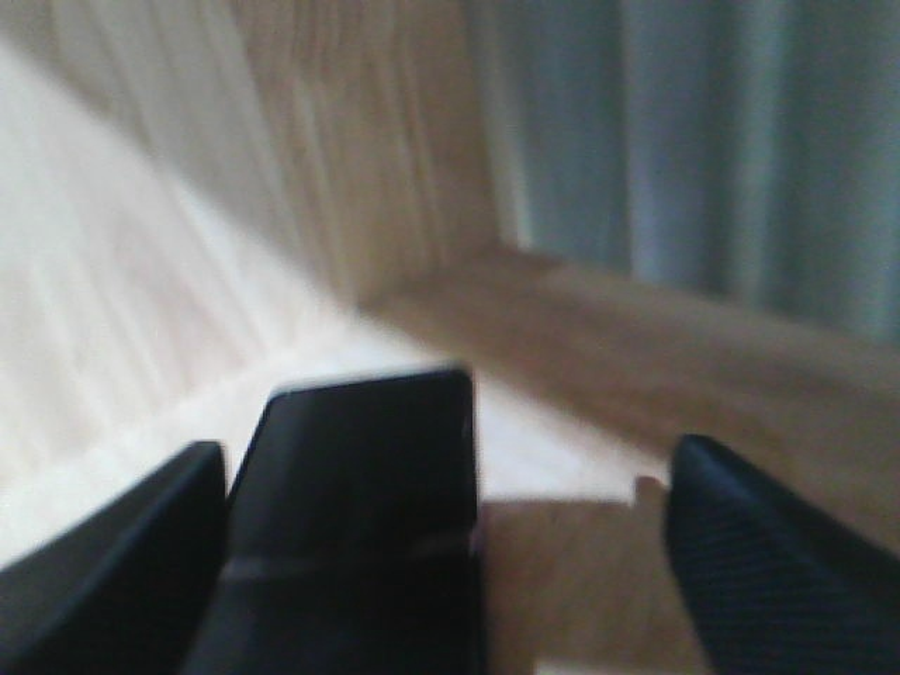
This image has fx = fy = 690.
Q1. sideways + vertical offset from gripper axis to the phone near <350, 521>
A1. 2.7 cm left / 5.0 cm down.

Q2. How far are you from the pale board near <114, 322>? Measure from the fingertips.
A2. 16.5 cm.

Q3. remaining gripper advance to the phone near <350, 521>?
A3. 5.7 cm.

